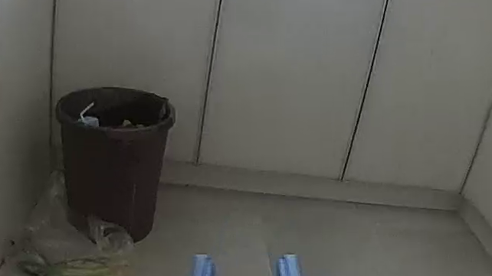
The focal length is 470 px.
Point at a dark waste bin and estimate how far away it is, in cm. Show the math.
Position in the image: (114, 161)
Edges: (62, 150), (160, 170)
Size in the image = √((160 - 62)² + (170 - 150)²) = 100 px
Actual size ≈ 21.3 cm
Depth = focal length · actual size / size in the image = 470 · 21.3 / 100 = 100.1 cm
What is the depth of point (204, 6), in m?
1.071
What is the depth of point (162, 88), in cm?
115.2
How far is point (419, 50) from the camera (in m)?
1.155
